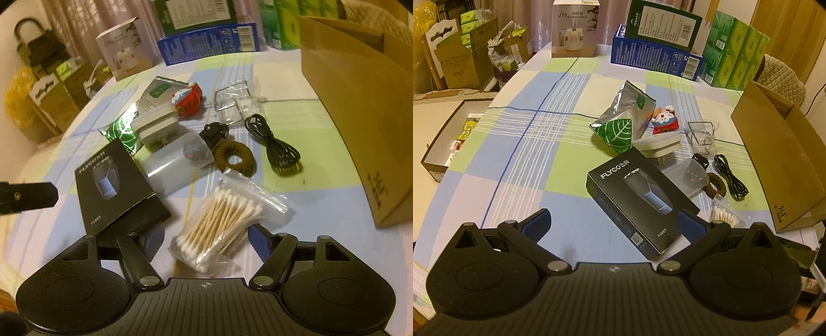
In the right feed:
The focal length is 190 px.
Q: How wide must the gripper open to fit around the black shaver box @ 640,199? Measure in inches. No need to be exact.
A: 3 inches
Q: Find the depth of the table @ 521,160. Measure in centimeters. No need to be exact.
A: 28 centimeters
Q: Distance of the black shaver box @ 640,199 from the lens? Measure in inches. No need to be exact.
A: 9 inches
